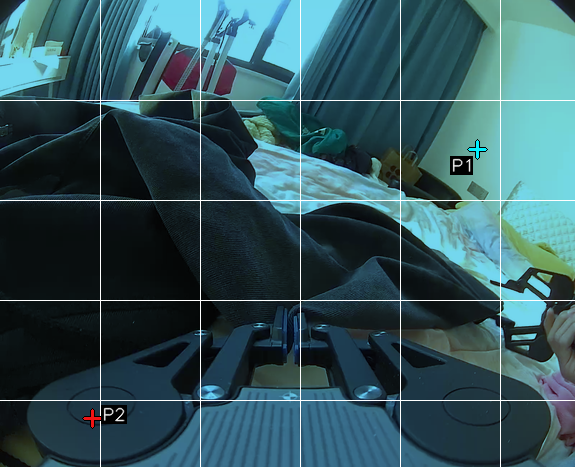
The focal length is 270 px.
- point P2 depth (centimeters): 4.0
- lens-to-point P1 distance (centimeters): 158.0
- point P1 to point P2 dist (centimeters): 227.6
